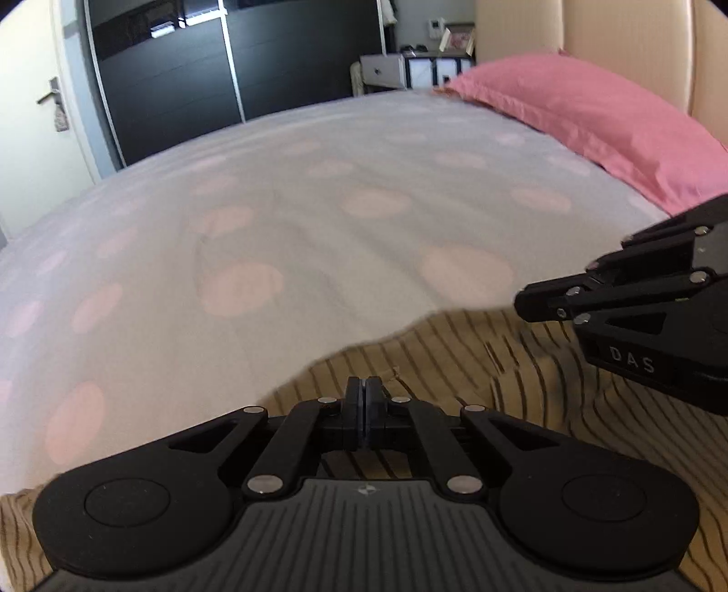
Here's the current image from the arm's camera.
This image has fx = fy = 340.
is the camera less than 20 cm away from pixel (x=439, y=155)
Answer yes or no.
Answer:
no
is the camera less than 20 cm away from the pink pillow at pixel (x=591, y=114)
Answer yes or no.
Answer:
no
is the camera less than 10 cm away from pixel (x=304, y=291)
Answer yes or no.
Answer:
no
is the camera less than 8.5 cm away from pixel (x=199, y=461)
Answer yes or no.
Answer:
yes
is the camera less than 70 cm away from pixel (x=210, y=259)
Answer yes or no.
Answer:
yes
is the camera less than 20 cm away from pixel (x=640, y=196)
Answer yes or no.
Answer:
no
